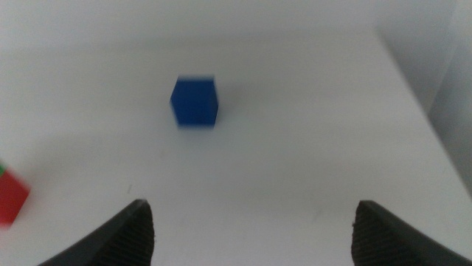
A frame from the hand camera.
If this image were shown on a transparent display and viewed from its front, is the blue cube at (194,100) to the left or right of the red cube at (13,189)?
right
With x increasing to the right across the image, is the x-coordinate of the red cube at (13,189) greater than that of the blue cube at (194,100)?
no
